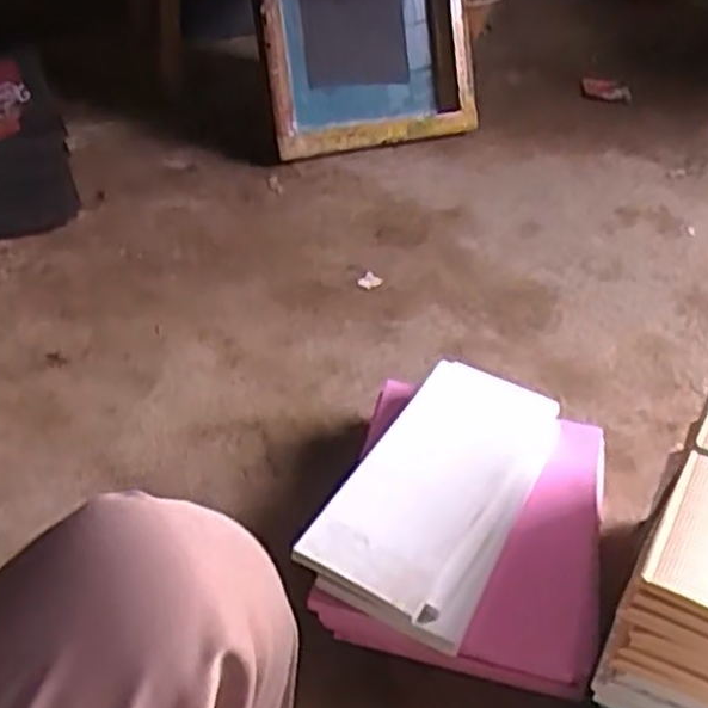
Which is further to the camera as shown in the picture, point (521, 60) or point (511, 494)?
point (521, 60)

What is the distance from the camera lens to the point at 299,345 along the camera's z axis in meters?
1.08

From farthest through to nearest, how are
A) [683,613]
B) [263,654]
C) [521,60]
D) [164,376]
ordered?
[521,60]
[164,376]
[683,613]
[263,654]

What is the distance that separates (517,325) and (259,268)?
345 millimetres

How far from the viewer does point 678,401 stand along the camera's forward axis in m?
1.07

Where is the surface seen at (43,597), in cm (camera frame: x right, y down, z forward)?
(-11.7, 9.2, 33.7)

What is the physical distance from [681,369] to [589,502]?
1.218 feet

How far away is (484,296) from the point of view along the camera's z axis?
47.68 inches

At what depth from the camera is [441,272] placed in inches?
48.68

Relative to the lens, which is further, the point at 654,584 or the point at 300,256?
the point at 300,256

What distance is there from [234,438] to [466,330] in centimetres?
34.2

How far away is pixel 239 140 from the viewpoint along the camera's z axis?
1.62m

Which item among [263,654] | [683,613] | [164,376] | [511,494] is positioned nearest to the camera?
[263,654]

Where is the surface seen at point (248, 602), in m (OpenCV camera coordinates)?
(-0.040, 0.094, 0.339)

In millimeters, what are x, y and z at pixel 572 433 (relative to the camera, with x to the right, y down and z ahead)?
(216, 79, 897)

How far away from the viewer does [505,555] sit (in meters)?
0.77

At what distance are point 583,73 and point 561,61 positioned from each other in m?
0.05

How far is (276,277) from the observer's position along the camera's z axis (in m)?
1.16

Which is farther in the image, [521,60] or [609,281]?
[521,60]

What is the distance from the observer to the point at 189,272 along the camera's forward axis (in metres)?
1.18

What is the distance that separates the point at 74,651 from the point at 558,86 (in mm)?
1624

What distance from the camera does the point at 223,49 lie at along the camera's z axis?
174.0cm

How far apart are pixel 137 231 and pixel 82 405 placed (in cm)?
31.5
